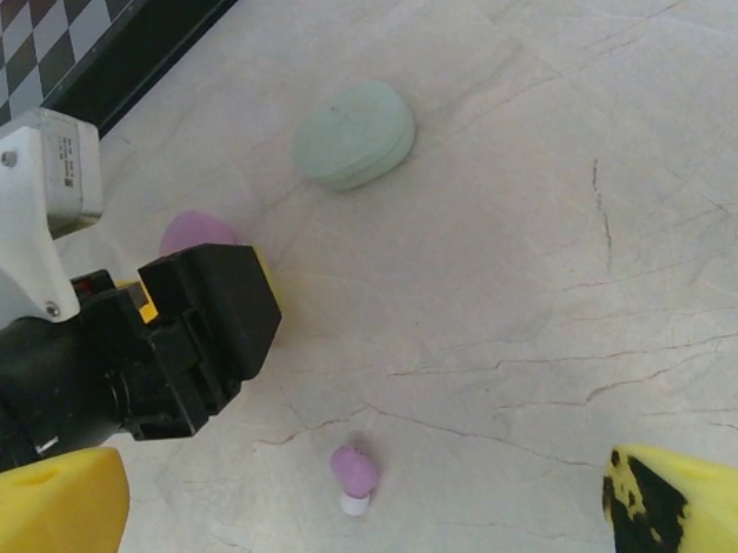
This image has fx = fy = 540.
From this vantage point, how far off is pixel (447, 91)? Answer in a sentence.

It's 25.4 cm away.

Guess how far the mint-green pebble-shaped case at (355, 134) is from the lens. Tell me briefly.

Estimated at 24.2 cm.

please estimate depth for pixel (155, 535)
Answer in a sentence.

The depth is 28.8 cm.

